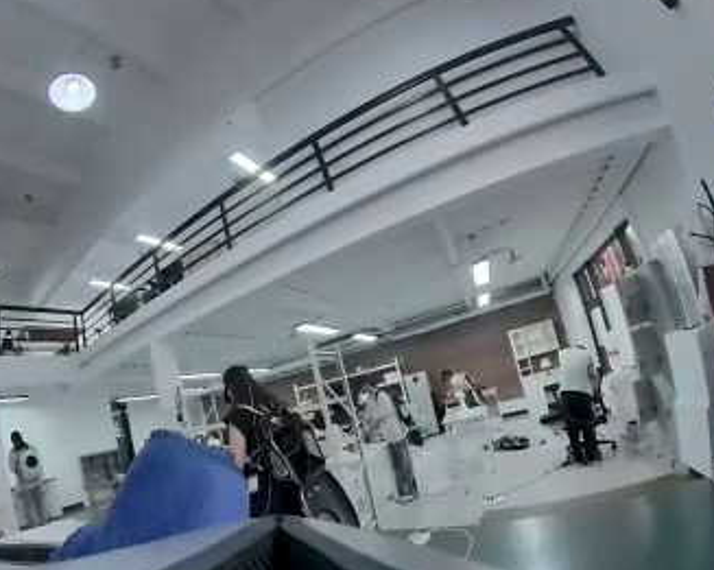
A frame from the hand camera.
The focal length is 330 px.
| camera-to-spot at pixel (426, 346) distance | 5.91 metres |
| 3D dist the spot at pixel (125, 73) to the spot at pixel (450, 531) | 6.10 metres |
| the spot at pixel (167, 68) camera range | 3.62 metres |
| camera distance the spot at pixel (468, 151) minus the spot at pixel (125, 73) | -0.97 metres |
